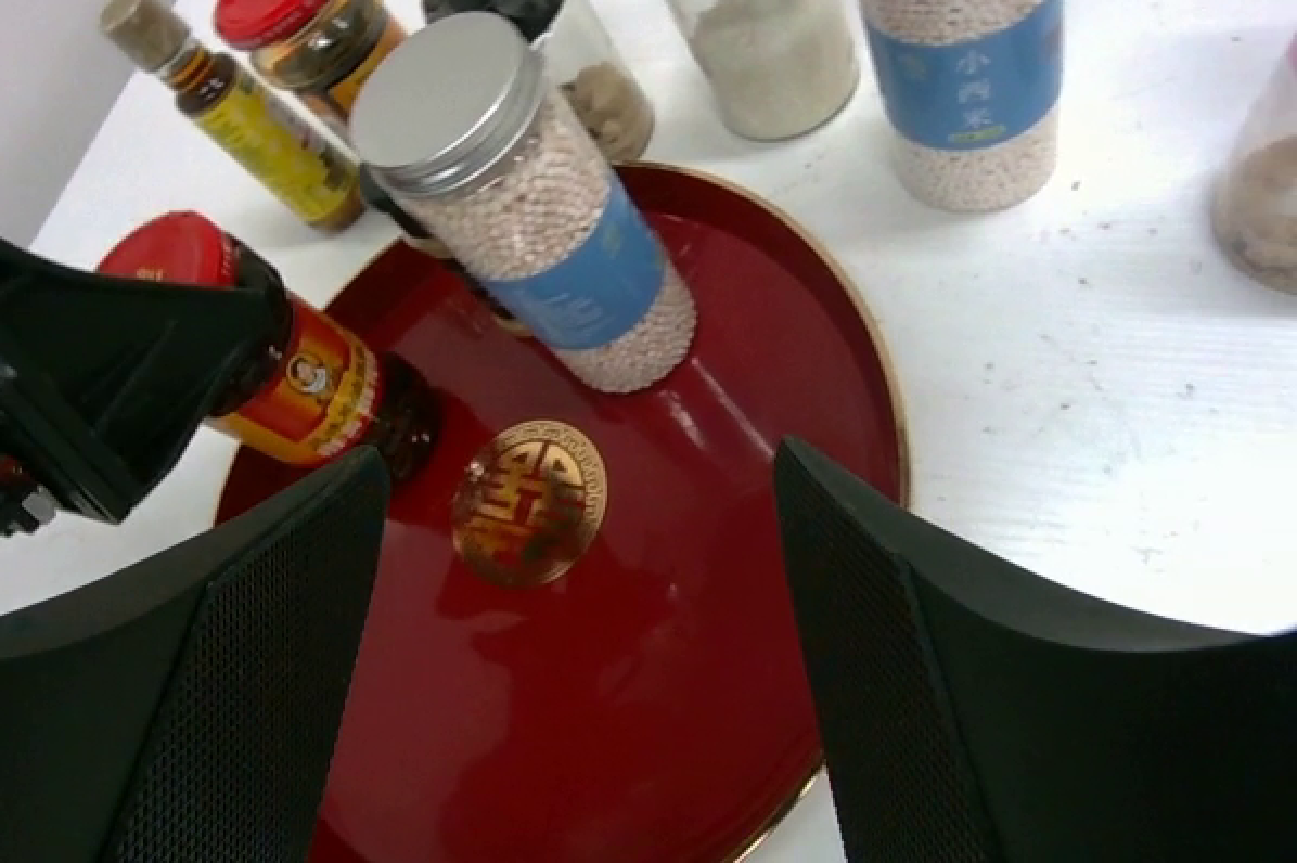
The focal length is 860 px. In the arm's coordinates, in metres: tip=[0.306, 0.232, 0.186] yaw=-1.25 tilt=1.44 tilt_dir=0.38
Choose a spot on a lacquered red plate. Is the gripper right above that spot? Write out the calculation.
Lacquered red plate: at (610, 712)
Going straight down, the gripper lands at: (812, 650)
Gap right in the image ~ -0.073 m
Gap up in the image ~ -0.013 m
Image right, in the arm's axes = (cos(yaw), sin(yaw)) = (cos(-1.25), sin(-1.25)) = (0.315, -0.949)
Image up, in the arm's axes = (-sin(yaw), cos(yaw)) = (0.949, 0.315)
Move = gap right * image right + gap up * image up = -0.073 * (0.315, -0.949) + (-0.013) * (0.949, 0.315) = (-0.035, 0.065) m
Target = tip + move = (0.306, 0.232) + (-0.035, 0.065) = (0.271, 0.297) m
Length of the move = sqrt((-0.035)**2 + 0.065**2) = 0.074 m
Lined up (within 0.02 m)? 0.074 >= 0.02, so no
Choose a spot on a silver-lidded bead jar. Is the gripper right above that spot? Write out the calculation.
Silver-lidded bead jar: at (465, 131)
Going straight down, the gripper lands at: (812, 650)
Gap right in the image ~ -0.039 m
Gap up in the image ~ 0.107 m
Image right, in the arm's axes = (cos(yaw), sin(yaw)) = (cos(-1.25), sin(-1.25)) = (0.315, -0.949)
Image up, in the arm's axes = (-sin(yaw), cos(yaw)) = (0.949, 0.315)
Move = gap right * image right + gap up * image up = -0.039 * (0.315, -0.949) + 0.107 * (0.949, 0.315) = (0.089, 0.071) m
Target = tip + move = (0.306, 0.232) + (0.089, 0.071) = (0.395, 0.303) m
Length of the move = sqrt(0.089**2 + 0.071**2) = 0.114 m
Lined up (within 0.02 m)? 0.114 >= 0.02, so no
